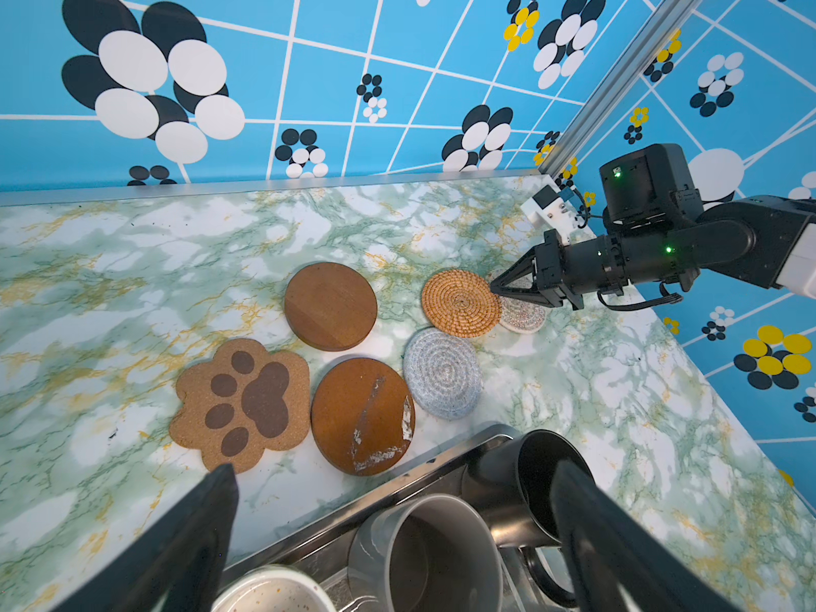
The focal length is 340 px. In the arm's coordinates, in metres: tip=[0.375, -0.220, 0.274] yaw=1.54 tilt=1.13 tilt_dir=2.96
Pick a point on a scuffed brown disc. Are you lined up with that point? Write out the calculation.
Scuffed brown disc: pixel (362, 416)
Going straight down, the gripper lands at: (295, 535)
Gap right in the picture: about 0.052 m
Gap up in the picture: about 0.093 m
Picture right, in the arm's axes = (cos(yaw), sin(yaw)) = (cos(1.54), sin(1.54)) = (0.031, 1.000)
Picture up, in the arm's axes = (-sin(yaw), cos(yaw)) = (-1.000, 0.031)
Move = gap right * picture right + gap up * picture up = 0.052 * (0.031, 1.000) + 0.093 * (-1.000, 0.031) = (-0.091, 0.055) m
Target = tip + move = (0.375, -0.220) + (-0.091, 0.055) = (0.284, -0.165) m
Length of the move = sqrt((-0.091)^2 + 0.055^2) = 0.106 m
Lined up (within 0.02 m)? 0.106 >= 0.02, so no
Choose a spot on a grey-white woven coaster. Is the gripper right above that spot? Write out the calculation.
Grey-white woven coaster: pixel (443, 374)
Going straight down, the gripper lands at: (295, 535)
Gap right in the picture: about 0.151 m
Gap up in the picture: about 0.151 m
Picture right, in the arm's axes = (cos(yaw), sin(yaw)) = (cos(1.54), sin(1.54)) = (0.031, 1.000)
Picture up, in the arm's axes = (-sin(yaw), cos(yaw)) = (-1.000, 0.031)
Move = gap right * picture right + gap up * picture up = 0.151 * (0.031, 1.000) + 0.151 * (-1.000, 0.031) = (-0.146, 0.156) m
Target = tip + move = (0.375, -0.220) + (-0.146, 0.156) = (0.229, -0.064) m
Length of the move = sqrt((-0.146)^2 + 0.156^2) = 0.214 m
Lined up (within 0.02 m)? 0.214 >= 0.02, so no
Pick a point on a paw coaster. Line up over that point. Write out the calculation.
Paw coaster: pixel (242, 402)
Going straight down, the gripper lands at: (295, 535)
Gap right in the picture: about -0.064 m
Gap up in the picture: about 0.096 m
Picture right, in the arm's axes = (cos(yaw), sin(yaw)) = (cos(1.54), sin(1.54)) = (0.031, 1.000)
Picture up, in the arm's axes = (-sin(yaw), cos(yaw)) = (-1.000, 0.031)
Move = gap right * picture right + gap up * picture up = -0.064 * (0.031, 1.000) + 0.096 * (-1.000, 0.031) = (-0.098, -0.061) m
Target = tip + move = (0.375, -0.220) + (-0.098, -0.061) = (0.277, -0.281) m
Length of the move = sqrt((-0.098)^2 + (-0.061)^2) = 0.115 m
Lined up before the move (within 0.02 m)? 0.115 >= 0.02, so no
